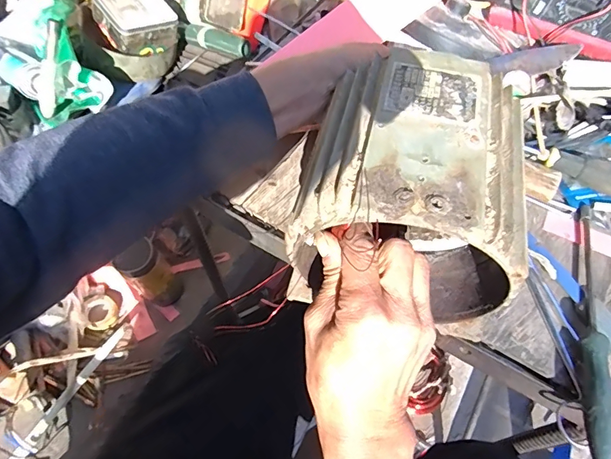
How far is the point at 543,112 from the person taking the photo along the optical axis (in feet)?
1.484

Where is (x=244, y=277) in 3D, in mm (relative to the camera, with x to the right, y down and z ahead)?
(-129, 102, 931)

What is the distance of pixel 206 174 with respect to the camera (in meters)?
0.354

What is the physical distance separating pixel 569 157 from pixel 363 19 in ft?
0.940

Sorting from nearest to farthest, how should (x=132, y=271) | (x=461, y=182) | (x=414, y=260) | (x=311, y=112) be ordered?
(x=461, y=182)
(x=414, y=260)
(x=311, y=112)
(x=132, y=271)

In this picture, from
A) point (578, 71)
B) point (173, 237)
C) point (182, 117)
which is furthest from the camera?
point (173, 237)

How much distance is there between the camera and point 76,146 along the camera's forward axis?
0.959ft

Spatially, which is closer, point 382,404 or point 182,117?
point 382,404

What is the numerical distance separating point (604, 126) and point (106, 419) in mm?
848

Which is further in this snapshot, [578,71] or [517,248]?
[578,71]

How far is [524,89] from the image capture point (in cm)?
46.4

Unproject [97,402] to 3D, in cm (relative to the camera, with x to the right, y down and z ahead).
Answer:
(-35.2, 29.4, 76.8)

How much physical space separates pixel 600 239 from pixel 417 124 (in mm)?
274

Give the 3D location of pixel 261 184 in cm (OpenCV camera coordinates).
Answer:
(-4.6, -4.8, 45.7)

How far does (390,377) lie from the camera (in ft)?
0.842

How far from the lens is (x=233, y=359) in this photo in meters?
0.544

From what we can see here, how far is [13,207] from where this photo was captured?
27.4cm

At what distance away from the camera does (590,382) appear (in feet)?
1.047

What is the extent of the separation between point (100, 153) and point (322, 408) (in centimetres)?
22.3

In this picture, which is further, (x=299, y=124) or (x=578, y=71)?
(x=578, y=71)

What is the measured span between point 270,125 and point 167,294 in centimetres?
55.1

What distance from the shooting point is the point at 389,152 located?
0.259 metres

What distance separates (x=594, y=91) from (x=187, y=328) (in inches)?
29.33
